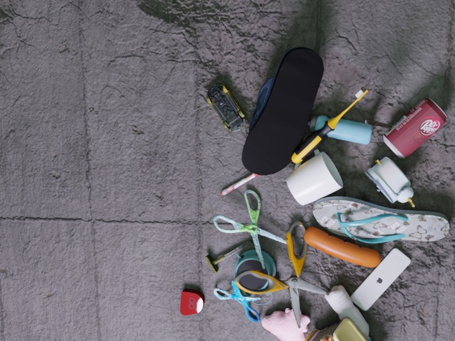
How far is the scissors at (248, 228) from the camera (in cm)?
118.3
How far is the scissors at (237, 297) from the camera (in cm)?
122.3
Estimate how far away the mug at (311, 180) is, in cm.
114.7
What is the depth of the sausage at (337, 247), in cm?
116.7
